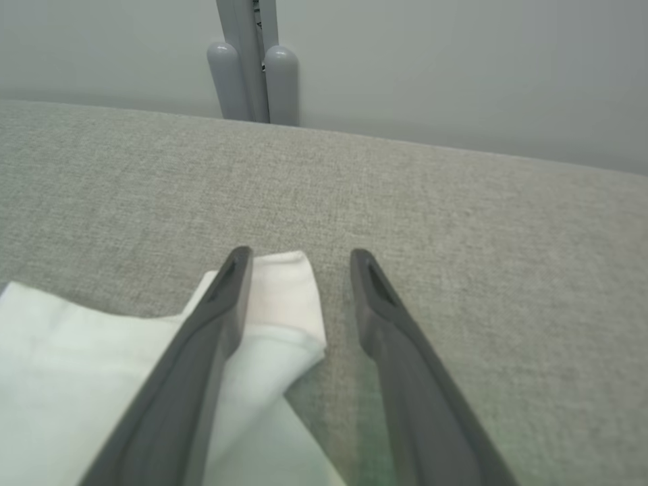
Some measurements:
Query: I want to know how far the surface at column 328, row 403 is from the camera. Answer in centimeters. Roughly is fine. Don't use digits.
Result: eleven centimetres
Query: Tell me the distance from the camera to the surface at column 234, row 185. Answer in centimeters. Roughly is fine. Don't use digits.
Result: sixteen centimetres
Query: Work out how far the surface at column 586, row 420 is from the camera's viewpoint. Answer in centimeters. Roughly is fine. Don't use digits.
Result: eleven centimetres
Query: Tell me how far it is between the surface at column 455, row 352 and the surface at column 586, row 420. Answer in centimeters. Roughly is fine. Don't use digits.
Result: five centimetres
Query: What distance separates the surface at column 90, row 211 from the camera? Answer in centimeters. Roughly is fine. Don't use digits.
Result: fifteen centimetres
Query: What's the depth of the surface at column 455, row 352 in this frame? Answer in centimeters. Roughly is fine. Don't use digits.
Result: twelve centimetres
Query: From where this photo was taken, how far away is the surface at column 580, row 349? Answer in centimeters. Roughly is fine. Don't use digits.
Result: twelve centimetres
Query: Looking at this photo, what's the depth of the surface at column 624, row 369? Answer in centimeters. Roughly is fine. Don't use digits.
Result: twelve centimetres
